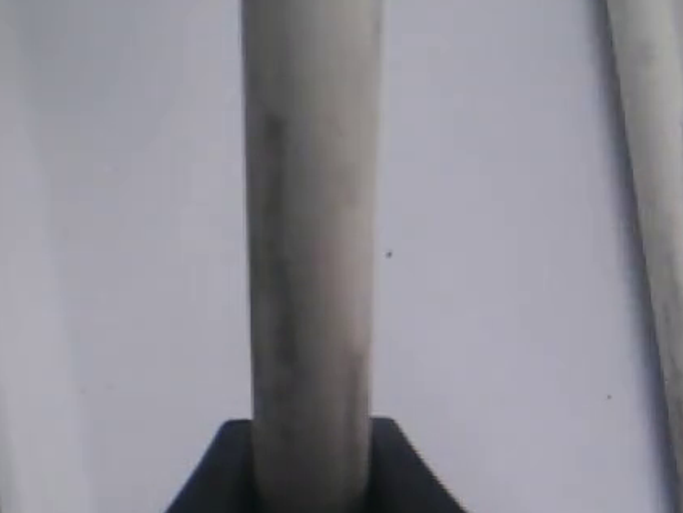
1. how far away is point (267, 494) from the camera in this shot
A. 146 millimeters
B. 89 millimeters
B
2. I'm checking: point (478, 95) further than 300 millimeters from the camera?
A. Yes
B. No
B
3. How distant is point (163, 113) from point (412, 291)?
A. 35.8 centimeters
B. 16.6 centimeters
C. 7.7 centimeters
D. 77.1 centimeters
C
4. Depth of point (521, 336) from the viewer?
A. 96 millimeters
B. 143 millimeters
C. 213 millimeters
C
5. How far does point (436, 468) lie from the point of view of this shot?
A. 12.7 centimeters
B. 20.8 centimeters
B
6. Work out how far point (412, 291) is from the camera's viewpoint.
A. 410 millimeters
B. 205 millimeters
B
